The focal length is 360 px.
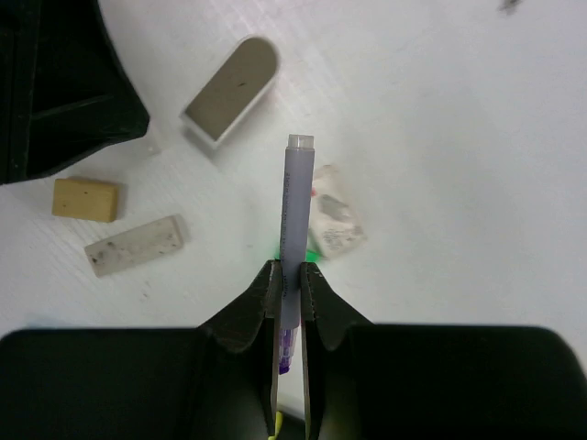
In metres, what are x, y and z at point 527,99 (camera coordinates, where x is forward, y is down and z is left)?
(0.252, -0.084, -0.168)

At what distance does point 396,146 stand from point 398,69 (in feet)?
0.164

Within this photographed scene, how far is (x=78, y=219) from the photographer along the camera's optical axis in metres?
0.218

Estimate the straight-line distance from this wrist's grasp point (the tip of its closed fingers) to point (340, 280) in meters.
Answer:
0.106

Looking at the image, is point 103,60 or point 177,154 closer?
point 103,60

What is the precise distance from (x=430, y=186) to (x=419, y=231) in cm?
3.2

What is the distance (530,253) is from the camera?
0.267 m

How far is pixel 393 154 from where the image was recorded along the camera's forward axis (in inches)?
9.55

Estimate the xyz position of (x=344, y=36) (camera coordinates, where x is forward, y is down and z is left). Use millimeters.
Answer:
(229, -116, -34)

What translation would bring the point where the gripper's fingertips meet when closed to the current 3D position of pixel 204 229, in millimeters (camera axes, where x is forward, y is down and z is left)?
(81, -14, 54)

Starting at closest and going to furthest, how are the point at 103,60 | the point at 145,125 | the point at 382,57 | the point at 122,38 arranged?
the point at 103,60, the point at 145,125, the point at 122,38, the point at 382,57

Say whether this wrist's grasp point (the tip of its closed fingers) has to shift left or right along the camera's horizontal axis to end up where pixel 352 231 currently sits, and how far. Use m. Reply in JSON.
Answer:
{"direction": "right", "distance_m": 0.039}

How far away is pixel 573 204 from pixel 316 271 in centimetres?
24.9

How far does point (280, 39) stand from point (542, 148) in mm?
201

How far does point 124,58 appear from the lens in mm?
212

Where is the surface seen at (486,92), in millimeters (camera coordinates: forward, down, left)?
(247, -87, -136)

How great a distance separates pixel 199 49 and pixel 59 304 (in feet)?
0.589

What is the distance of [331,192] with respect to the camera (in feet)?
0.732

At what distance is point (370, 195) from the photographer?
0.243 m

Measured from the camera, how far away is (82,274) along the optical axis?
0.222 meters

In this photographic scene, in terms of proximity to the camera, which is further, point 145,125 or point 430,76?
point 430,76

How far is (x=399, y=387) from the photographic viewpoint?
30mm

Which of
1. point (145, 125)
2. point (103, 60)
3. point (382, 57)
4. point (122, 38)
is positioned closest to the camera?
point (103, 60)

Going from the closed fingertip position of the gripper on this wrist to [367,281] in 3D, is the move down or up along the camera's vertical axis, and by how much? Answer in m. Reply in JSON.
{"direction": "down", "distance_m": 0.023}

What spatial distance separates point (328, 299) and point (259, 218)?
14.0 cm

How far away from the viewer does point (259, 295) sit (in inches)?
4.02

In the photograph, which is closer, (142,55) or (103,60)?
(103,60)
